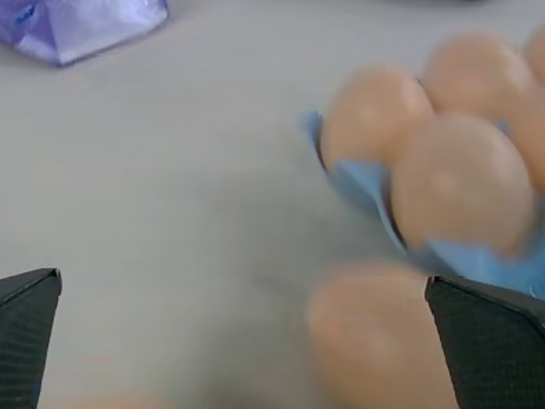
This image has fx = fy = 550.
measured depth of the point at (x=372, y=100) (inches): 7.9
the point at (x=44, y=348) range from camera (inches): 3.4
real distance the point at (x=44, y=348) to the point at (x=107, y=44) (inches): 12.7
real distance the point at (x=450, y=228) to the point at (x=18, y=329) (inches): 4.9
